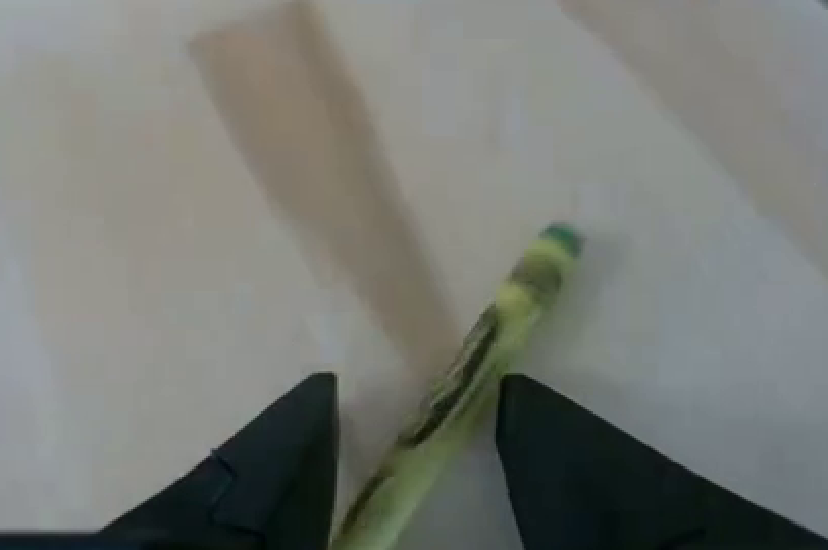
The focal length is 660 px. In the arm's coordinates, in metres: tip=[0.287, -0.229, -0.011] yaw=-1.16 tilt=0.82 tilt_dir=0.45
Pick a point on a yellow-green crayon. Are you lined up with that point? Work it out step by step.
Yellow-green crayon: pixel (451, 396)
Going straight down, the gripper lands at: (430, 410)
Error right in the image ~ 0.003 m
Error up in the image ~ -0.001 m
Image right, in the arm's axes = (cos(yaw), sin(yaw)) = (cos(-1.16), sin(-1.16)) = (0.399, -0.917)
Image up, in the arm's axes = (-sin(yaw), cos(yaw)) = (0.917, 0.399)
Move = error right * image right + error up * image up = 0.003 * (0.399, -0.917) + (-0.001) * (0.917, 0.399) = (0.000, -0.003) m
Target = tip + move = (0.287, -0.229) + (0.000, -0.003) = (0.287, -0.232) m
Length of the move = sqrt(0.000**2 + (-0.003)**2) = 0.003 m
Lined up (within 0.02 m)? 0.003 < 0.02, so yes
